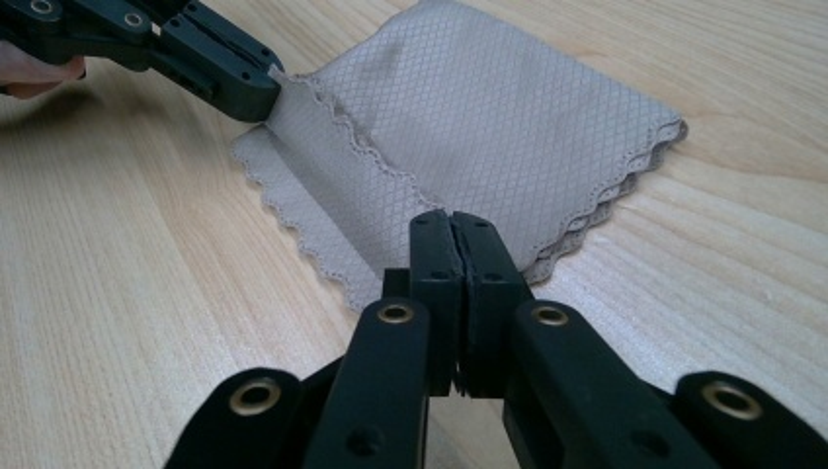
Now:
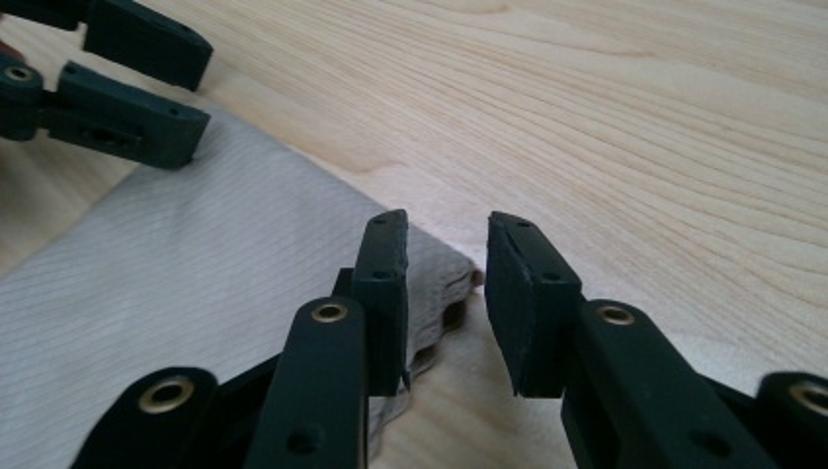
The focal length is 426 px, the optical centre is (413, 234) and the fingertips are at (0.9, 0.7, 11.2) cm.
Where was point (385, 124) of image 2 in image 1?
[585, 25]
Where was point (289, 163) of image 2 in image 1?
[514, 31]
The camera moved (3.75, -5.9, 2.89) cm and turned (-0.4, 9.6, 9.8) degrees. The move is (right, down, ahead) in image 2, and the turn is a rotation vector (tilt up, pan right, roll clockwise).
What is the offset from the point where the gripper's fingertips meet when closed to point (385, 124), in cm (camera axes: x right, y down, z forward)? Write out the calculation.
Match in image 1: (585, 25)
Lens distortion: small
Without the rotation = (585, 25) rotated by (0.4, -9.6, -9.8) degrees = (471, 11)
Disparity in y = 11 − 124 = -113 px
Pixels from centre = 11 − 234 = -223 px
Depth = (focal length × move down − pixels from centre × move ahead) / disparity = (426 × (-5.9) − (-223) × 2.89) / (-113) = (-2513.4 − (-644.47)) / (-113) = -1868.93 / (-113) = 16.5 cm
Right of the camera = (x − centre x) × depth / focal length = (385 − 413) × 16.5 / 426 = -1.1 cm
Down from the camera = (y − centre y) × depth / focal length = (124 − 234) × 16.5 / 426 = -4.3 cm
Offset = (right, down, depth) − fingertips = (-1.1, -4.3, 16.5) − (0.9, 0.7, 11.2) = (-2.0, -5.0, 5.3) cm
Between the fingers? no
